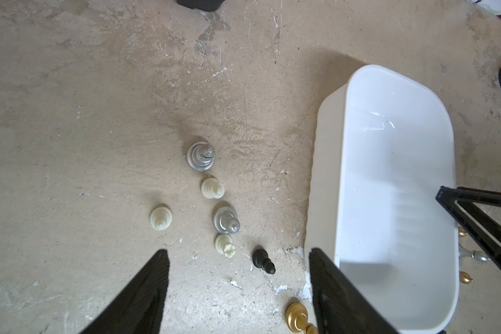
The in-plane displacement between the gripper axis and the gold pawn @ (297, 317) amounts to 5.8 centimetres right and 16.3 centimetres down.
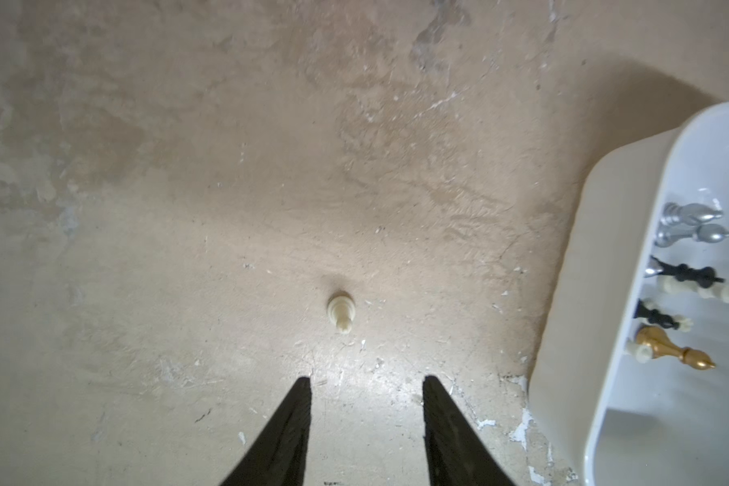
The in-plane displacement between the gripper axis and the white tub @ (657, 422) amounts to 24.8 centimetres right and 15.0 centimetres down.
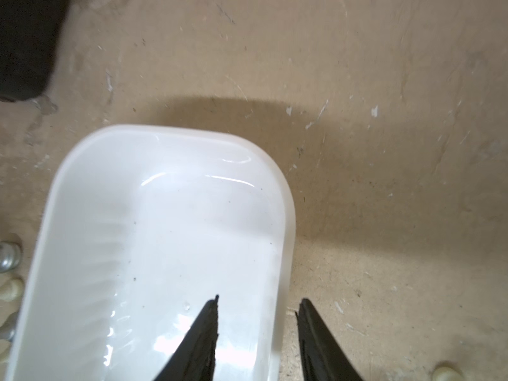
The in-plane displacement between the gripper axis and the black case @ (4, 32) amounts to 23.4 centimetres left and 12.1 centimetres up.
